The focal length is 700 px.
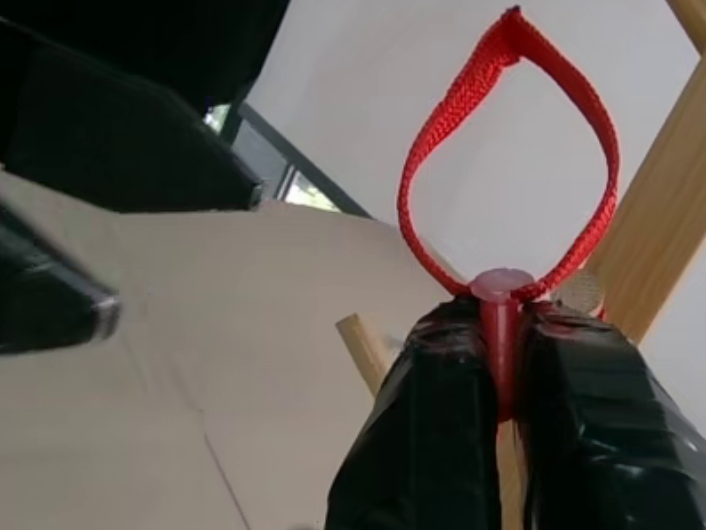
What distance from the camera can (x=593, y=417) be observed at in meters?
0.06

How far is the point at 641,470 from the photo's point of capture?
0.06 m

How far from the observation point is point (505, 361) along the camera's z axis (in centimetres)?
8.5

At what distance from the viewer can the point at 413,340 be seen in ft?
0.27

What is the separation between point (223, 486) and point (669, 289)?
0.860 ft

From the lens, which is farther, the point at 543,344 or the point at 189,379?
the point at 189,379

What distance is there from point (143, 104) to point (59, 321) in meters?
0.08

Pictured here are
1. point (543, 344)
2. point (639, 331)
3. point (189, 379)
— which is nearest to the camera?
point (543, 344)

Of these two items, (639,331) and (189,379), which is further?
(189,379)

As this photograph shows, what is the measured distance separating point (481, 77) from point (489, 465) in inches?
2.31

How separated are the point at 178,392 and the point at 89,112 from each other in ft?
0.93

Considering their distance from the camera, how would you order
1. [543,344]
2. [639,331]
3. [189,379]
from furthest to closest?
[189,379] > [639,331] > [543,344]

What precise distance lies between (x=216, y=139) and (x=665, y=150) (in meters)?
0.10

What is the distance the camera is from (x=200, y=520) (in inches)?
12.80

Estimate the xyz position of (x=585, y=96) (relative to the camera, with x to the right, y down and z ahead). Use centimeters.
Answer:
(3.4, -2.4, 9.8)

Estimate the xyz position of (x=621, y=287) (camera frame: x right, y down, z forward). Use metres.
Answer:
(0.061, 0.005, 0.155)

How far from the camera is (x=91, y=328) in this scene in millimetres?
77

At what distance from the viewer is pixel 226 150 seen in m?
0.15

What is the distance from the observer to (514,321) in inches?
3.51

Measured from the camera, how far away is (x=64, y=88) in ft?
0.47

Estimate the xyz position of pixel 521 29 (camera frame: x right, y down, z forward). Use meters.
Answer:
(0.023, -0.033, 0.095)
